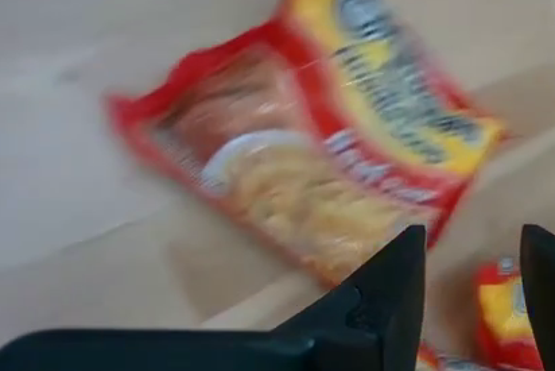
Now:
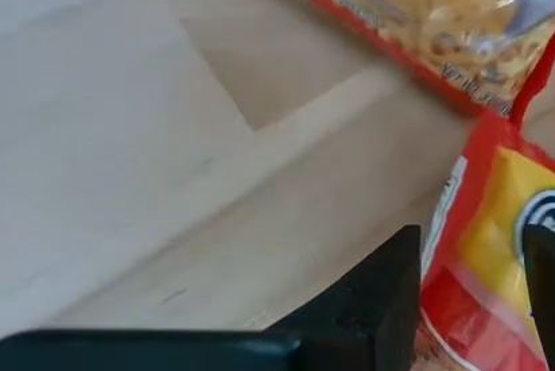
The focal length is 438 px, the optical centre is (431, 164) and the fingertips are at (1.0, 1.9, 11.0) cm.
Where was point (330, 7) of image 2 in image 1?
[272, 244]
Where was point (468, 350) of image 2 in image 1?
out of view
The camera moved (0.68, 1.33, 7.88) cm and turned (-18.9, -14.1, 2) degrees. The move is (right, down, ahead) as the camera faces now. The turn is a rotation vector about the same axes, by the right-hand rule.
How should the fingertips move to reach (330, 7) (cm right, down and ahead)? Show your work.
Same point in image 1: (272, 244)
Lens distortion: small
With the camera's turn undone = (272, 244) rotated by (18.9, 14.1, -2) degrees = (388, 100)
Parallax in y = 100 - 7 = 93 px
Pixels from centre = 100 - 164 = -64 px
Depth = (focal length * move down - pixels from centre * move ahead) / parallax = (438 * 1.33 - (-64) * 7.88) / 93 = (582.54 - (-504.32)) / 93 = 1086.86 / 93 = 11.7 cm
Right of the camera = (x - centre x) * depth / focal length = (330 - 431) * 11.7 / 438 = -2.7 cm
Down from the camera = (y - centre y) * depth / focal length = (7 - 164) * 11.7 / 438 = -4.2 cm
Offset = (right, down, depth) - fingertips = (-2.7, -4.2, 11.7) - (1.0, 1.9, 11.0) = (-3.7, -6.1, 0.7) cm
Between the fingers? no
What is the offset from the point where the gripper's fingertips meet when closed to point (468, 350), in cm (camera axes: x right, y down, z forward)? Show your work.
Same point in image 1: out of view, so can't triangulate
Depth ≈ 11.5 cm
Right of the camera = (x - centre x) * depth / focal length = (468 - 431) * 11.5 / 438 = 1.0 cm
Down from the camera = (y - centre y) * depth / focal length = (350 - 164) * 11.5 / 438 = 4.9 cm
Offset = (right, down, depth) - fingertips = (1.0, 4.9, 11.5) - (1.0, 1.9, 11.0) = (0.0, 3.0, 0.5) cm
Between the fingers? no
